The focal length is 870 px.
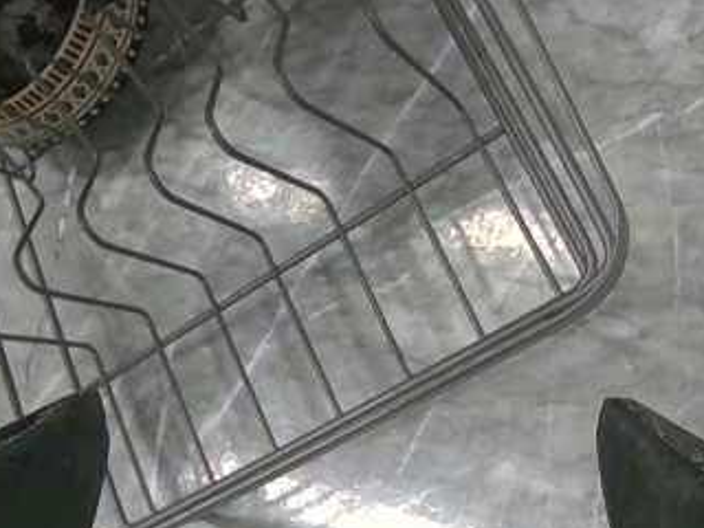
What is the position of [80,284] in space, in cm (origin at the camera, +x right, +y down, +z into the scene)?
(-12.4, 1.0, 40.0)

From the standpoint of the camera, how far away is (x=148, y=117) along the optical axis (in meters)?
0.40

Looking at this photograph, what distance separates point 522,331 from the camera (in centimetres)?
31.0

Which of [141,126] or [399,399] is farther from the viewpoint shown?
[141,126]

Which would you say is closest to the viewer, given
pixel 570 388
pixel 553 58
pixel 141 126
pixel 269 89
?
pixel 570 388

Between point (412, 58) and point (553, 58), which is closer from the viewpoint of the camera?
point (553, 58)

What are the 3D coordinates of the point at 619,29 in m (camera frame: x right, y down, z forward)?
(0.096, -0.084, 0.311)

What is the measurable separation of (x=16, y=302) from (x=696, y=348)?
0.30 meters

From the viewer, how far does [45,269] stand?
0.41m

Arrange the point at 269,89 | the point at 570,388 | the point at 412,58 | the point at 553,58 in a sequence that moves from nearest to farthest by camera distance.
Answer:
the point at 570,388, the point at 553,58, the point at 412,58, the point at 269,89

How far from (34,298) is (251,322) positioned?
0.12 meters

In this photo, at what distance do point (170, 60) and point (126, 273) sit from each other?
9.8 centimetres

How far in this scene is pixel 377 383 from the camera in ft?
1.09

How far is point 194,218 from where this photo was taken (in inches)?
14.87

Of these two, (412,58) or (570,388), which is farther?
(412,58)

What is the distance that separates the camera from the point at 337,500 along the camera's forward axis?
13.02 inches

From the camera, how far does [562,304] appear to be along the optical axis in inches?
12.00

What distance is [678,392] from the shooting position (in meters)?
0.28

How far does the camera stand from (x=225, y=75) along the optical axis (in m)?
0.38

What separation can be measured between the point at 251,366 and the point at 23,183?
15.8 centimetres

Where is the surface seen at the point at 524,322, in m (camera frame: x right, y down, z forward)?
(0.062, 0.021, 0.310)

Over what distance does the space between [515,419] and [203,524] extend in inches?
5.50

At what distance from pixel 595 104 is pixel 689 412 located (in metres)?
0.11
